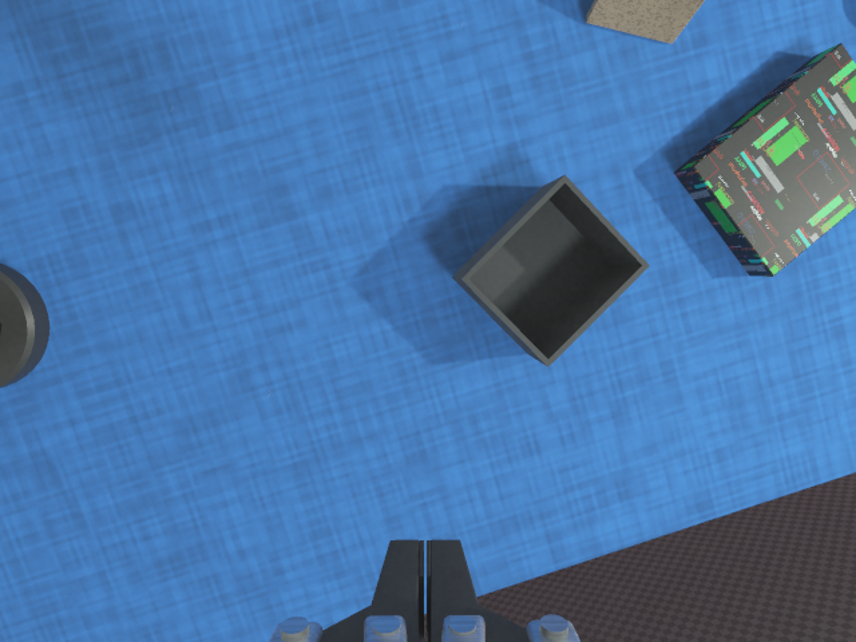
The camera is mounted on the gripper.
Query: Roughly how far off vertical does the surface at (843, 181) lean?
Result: 90°
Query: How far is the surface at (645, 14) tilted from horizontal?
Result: 69°
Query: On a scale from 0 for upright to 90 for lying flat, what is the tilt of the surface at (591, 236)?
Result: 1°
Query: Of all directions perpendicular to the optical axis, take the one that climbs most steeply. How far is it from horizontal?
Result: 7°
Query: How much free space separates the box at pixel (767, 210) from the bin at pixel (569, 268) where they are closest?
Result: 2.9 inches
